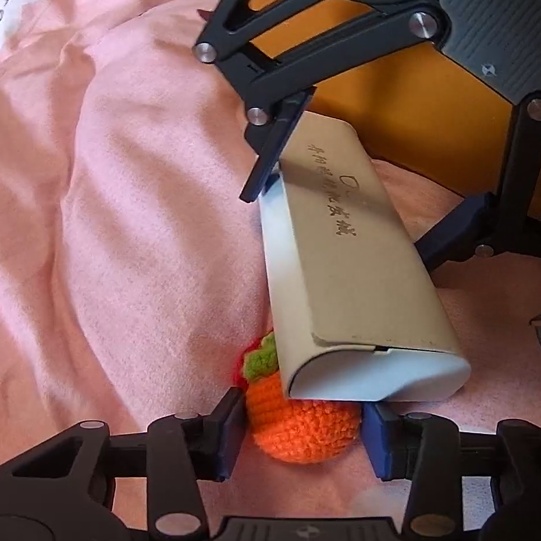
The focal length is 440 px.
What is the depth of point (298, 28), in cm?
17.9
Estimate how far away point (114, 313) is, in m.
0.167
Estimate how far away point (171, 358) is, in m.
0.158
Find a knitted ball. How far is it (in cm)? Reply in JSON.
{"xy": [291, 430], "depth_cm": 12.8}
